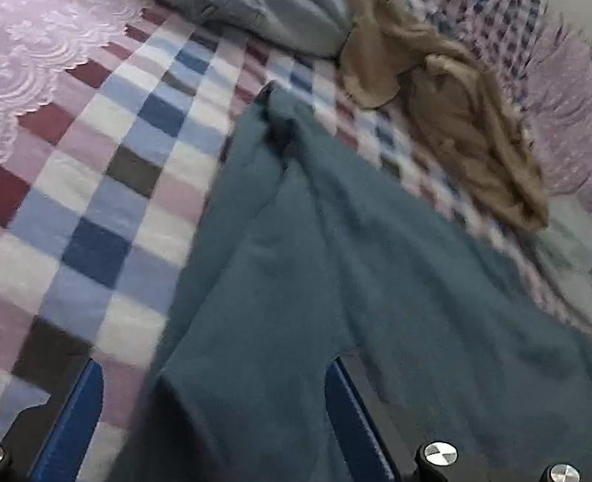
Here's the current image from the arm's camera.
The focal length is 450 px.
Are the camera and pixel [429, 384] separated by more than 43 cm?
No
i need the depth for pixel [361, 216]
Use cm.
~26.8 cm
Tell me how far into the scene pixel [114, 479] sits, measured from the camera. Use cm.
~13.2 cm
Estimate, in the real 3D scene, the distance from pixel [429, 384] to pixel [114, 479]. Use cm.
~17.1 cm
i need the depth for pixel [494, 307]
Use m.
~0.309 m
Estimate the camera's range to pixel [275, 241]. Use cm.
~20.8 cm
